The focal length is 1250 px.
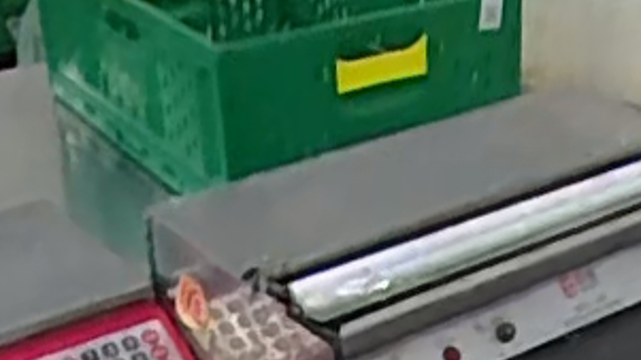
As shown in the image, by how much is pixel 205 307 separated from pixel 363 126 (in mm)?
361

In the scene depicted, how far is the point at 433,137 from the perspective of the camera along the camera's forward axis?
106.0 cm

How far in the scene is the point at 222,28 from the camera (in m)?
1.719

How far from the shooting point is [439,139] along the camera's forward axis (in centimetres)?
105.2

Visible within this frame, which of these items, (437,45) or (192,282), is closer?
(192,282)

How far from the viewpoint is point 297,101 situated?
125.5 cm

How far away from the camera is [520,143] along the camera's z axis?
3.379ft

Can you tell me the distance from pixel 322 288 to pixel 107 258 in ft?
1.192

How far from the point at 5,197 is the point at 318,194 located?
0.808 m

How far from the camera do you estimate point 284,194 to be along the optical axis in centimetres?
104.6

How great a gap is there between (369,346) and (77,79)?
0.894 metres

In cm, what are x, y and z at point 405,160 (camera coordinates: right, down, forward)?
(7.1, -1.6, 103.9)

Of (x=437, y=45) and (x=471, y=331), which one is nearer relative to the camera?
(x=471, y=331)

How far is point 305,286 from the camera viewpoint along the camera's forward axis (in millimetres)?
881

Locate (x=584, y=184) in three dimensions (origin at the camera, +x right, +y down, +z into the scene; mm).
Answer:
(200, 3, 937)

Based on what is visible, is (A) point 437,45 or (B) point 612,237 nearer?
(B) point 612,237

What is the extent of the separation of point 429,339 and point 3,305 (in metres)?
0.460

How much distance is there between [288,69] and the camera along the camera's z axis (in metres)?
1.241

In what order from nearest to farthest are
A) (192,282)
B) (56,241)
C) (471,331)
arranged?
(471,331)
(192,282)
(56,241)

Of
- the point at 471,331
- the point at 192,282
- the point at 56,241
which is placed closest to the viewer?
the point at 471,331

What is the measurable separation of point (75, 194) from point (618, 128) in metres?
0.819

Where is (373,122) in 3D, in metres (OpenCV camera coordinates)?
(0.055, -0.059, 1.298)

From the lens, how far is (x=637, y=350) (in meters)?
0.917
